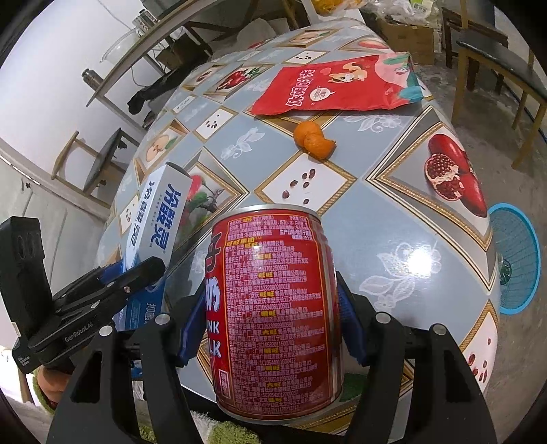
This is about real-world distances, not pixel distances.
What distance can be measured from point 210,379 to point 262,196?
17.4cm

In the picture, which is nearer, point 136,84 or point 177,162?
point 177,162

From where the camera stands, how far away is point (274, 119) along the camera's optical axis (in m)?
0.232

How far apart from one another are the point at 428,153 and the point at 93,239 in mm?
1978

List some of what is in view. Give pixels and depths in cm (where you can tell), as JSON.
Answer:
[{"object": "orange peel", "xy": [313, 140], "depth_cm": 17.1}, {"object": "red can", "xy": [274, 301], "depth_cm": 7.2}, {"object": "red snack bag", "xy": [328, 89], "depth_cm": 21.4}, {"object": "blue-rimmed basket", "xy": [516, 260]}]

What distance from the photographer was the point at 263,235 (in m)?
0.082

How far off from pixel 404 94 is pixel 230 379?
253 millimetres

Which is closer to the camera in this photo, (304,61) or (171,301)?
(171,301)

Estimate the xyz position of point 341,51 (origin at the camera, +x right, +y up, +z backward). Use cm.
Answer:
(11.9, 29.6, -24.9)

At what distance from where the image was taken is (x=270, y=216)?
86 millimetres

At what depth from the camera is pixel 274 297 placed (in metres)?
0.073

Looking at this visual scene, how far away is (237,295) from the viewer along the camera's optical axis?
0.075 m

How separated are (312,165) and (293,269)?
0.129 m

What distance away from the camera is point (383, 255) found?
126 mm

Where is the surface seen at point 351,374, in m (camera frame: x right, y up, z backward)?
(0.052, -0.096, -0.104)

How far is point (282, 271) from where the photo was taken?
77 millimetres

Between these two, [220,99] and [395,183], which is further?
[220,99]

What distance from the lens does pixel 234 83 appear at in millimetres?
335
